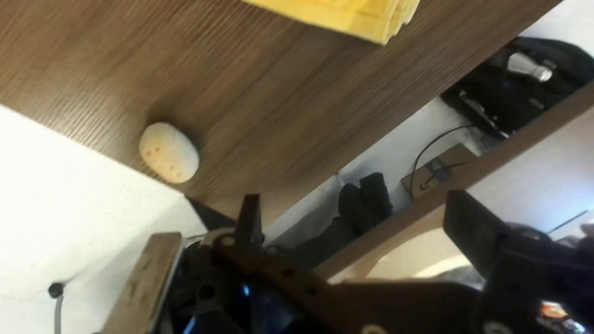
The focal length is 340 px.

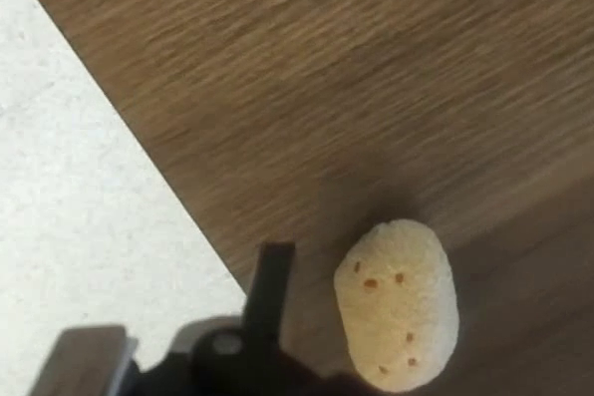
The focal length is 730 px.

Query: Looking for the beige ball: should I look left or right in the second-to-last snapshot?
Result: Left
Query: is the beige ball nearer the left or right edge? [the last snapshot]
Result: Right
